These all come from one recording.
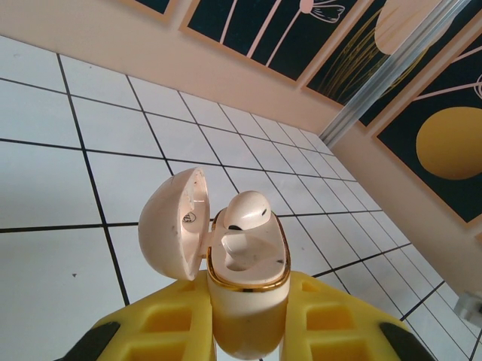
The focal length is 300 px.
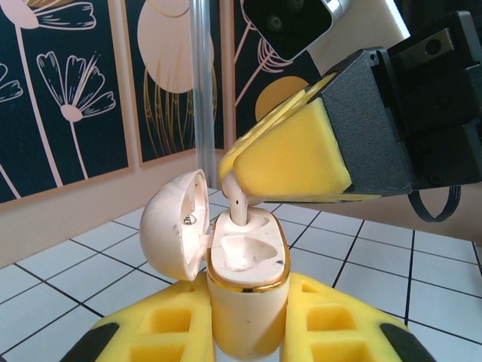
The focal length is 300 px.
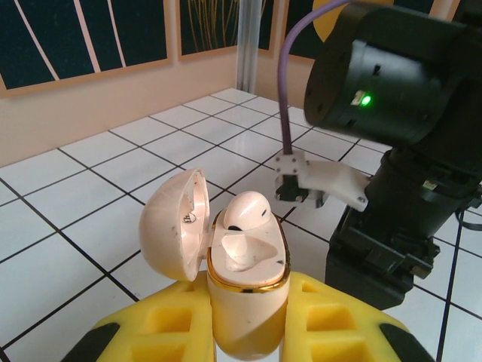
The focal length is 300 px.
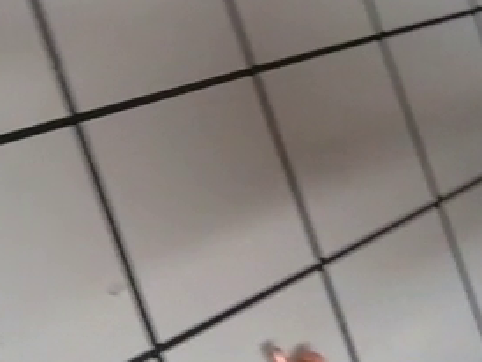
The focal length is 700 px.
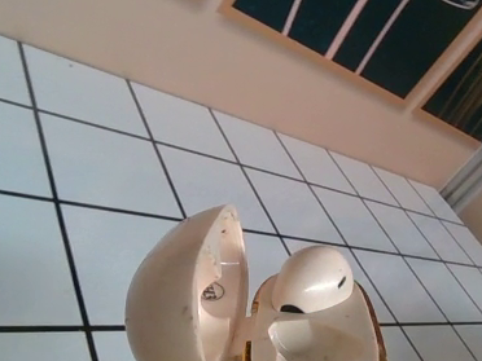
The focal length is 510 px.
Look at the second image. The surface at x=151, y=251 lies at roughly 7.0 cm from the camera.
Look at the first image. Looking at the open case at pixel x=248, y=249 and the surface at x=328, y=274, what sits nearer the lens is the open case at pixel x=248, y=249.
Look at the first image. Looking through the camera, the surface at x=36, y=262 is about 21.3 cm away.
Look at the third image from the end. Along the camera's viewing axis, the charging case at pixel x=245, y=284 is 7.0 cm out.
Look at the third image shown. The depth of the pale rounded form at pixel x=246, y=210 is 9.5 cm.
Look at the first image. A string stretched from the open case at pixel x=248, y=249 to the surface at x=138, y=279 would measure 19.4 cm.
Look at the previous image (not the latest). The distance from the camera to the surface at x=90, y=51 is 28.8 cm.
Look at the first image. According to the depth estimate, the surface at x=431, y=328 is 47.1 cm from the camera.
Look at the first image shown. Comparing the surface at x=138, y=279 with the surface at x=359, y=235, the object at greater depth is the surface at x=359, y=235.
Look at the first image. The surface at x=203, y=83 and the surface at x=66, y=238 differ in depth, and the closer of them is the surface at x=66, y=238.
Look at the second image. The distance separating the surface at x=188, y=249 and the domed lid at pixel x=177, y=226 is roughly 1.5 cm.
